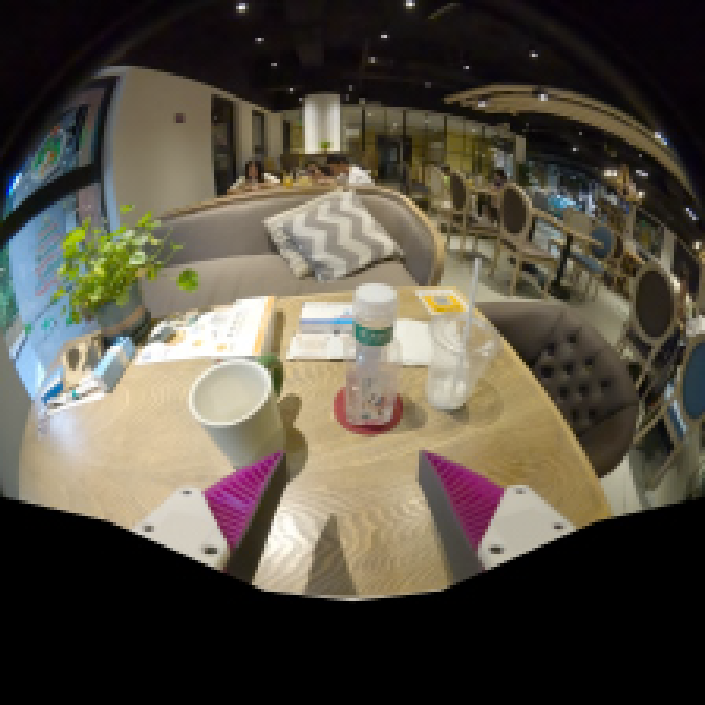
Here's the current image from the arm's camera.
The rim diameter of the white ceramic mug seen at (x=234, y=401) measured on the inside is 0.078 m.
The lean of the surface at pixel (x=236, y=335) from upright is 88 deg.
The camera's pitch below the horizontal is 42 deg.
